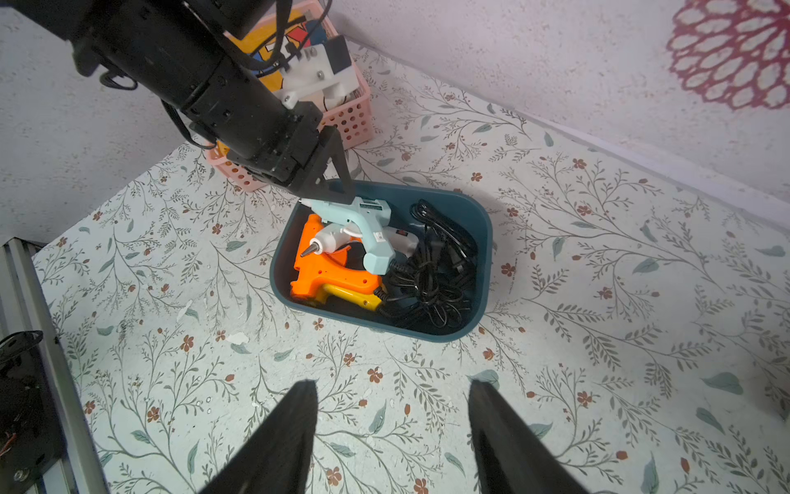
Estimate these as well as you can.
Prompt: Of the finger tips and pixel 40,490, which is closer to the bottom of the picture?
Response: pixel 40,490

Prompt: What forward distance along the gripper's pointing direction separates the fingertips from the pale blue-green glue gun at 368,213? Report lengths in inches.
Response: ~9.6 in

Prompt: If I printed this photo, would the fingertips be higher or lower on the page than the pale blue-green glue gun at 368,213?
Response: lower

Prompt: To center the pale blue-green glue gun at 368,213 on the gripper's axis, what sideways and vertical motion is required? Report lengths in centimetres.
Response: left 2.9 cm, then down 2.9 cm

